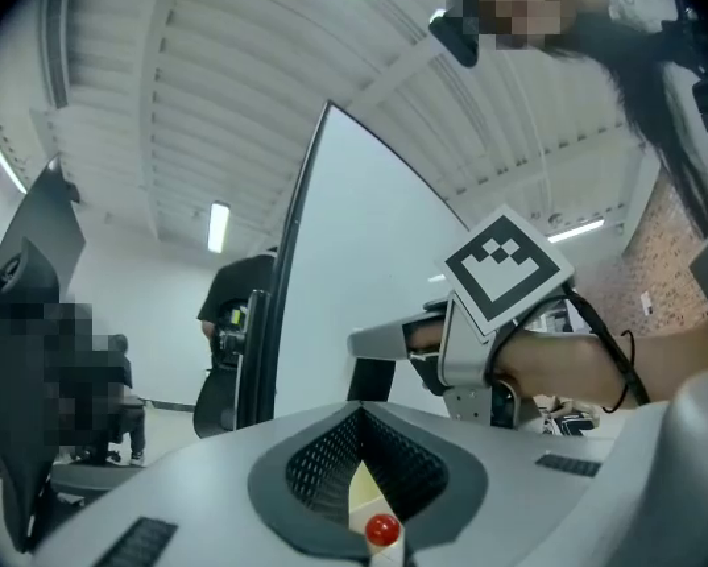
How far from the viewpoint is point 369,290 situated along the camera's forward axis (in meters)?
0.331

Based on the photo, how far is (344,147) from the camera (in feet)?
1.289

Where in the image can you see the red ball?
[383, 530]

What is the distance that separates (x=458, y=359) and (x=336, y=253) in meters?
0.236

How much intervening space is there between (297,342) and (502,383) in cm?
20.2

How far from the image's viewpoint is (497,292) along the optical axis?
0.303ft

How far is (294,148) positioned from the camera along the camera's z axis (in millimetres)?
1745

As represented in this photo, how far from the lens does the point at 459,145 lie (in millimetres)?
1673

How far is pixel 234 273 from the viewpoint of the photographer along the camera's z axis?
0.742 m

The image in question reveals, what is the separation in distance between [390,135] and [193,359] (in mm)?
3604

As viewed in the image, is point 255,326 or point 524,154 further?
point 524,154

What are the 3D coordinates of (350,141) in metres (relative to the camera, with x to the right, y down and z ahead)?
(-0.013, -0.329, 0.416)

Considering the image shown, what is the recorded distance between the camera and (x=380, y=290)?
0.348 m

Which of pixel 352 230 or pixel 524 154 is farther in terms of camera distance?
pixel 524 154

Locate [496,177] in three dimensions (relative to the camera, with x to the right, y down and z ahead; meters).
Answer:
(1.646, -1.299, 1.902)

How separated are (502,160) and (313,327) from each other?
2.657 m

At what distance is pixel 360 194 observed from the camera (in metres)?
0.385

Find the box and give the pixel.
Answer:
(368,485)

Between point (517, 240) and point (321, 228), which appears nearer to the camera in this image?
point (517, 240)
